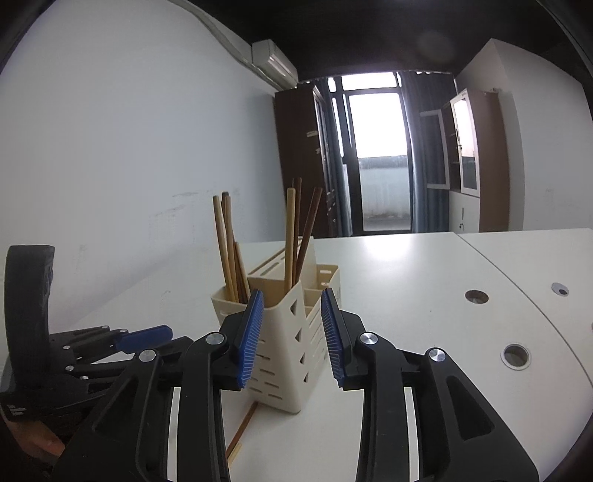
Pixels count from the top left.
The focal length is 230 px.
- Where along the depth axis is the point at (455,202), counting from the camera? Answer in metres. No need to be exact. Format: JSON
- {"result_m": 2.1}
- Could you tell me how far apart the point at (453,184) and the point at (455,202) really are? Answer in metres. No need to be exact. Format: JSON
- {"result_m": 0.2}
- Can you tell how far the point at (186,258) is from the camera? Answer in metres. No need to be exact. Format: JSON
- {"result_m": 0.9}
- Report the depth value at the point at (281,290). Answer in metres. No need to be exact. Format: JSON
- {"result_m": 0.2}
